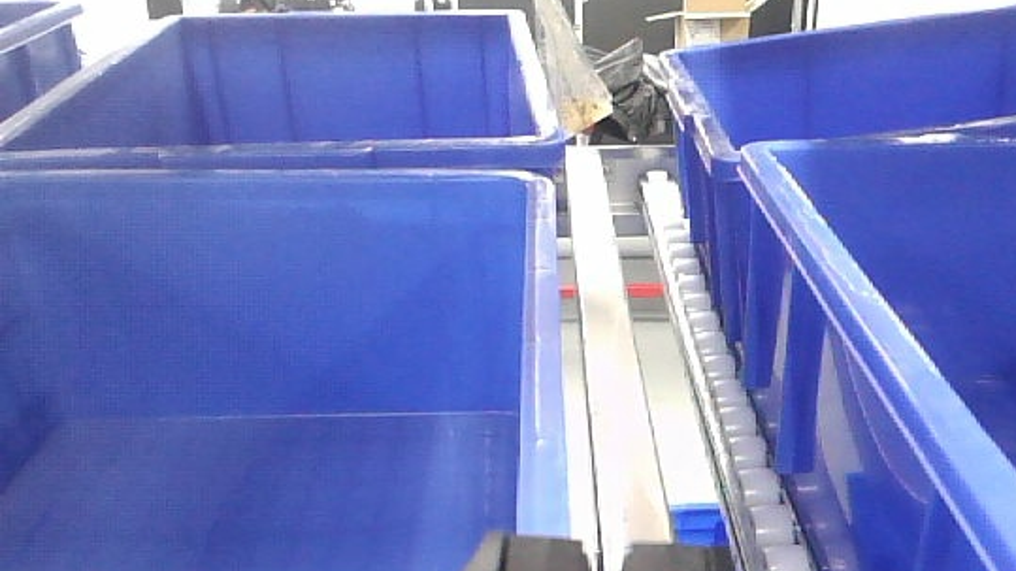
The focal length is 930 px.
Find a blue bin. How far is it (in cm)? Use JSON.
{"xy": [298, 91], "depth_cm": 96.5}
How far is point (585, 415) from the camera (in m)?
0.584
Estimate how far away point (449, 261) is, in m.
0.546
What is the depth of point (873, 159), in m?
0.574
